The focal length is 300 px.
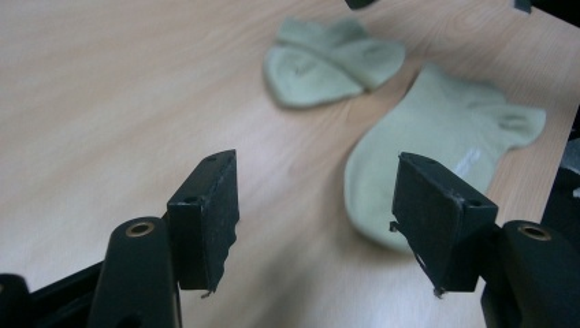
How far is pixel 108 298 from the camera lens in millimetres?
49

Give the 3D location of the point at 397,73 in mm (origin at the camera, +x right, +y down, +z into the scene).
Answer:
(88, -74, 240)

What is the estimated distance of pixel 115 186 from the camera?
14.3 cm

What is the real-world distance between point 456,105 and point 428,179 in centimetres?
16.9

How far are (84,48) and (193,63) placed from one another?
0.072 m

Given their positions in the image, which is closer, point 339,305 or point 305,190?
point 339,305

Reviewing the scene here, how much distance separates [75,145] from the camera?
0.502 feet

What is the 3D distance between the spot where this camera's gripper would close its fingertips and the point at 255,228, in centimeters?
4.7

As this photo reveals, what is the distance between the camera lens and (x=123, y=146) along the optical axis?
157 mm

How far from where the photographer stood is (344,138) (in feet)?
0.613

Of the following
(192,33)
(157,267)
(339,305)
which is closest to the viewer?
(157,267)

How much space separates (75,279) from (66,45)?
200mm

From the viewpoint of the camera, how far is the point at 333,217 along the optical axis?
15.3 centimetres

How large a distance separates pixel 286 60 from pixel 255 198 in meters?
0.121

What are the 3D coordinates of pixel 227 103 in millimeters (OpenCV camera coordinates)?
(-39, -39, 189)

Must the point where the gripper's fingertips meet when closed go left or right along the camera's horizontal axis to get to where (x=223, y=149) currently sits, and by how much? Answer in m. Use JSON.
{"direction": "left", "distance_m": 0.047}

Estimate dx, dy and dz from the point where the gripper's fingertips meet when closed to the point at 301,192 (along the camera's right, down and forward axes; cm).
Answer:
(-0.4, 0.9, 4.6)

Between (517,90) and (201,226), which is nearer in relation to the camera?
(201,226)

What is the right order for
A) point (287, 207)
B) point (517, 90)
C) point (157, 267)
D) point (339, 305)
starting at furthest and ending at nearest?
1. point (517, 90)
2. point (287, 207)
3. point (339, 305)
4. point (157, 267)

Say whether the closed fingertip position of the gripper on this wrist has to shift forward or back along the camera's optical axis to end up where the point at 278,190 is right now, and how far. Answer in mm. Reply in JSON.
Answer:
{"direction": "forward", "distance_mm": 45}

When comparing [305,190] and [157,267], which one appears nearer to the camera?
[157,267]

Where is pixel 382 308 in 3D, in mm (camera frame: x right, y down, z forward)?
(41, 64, 130)

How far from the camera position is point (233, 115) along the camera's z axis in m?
0.184

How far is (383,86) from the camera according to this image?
22.6 centimetres

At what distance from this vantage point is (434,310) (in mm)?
133

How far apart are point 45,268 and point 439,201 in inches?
5.78

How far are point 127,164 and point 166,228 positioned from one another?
4.00 inches
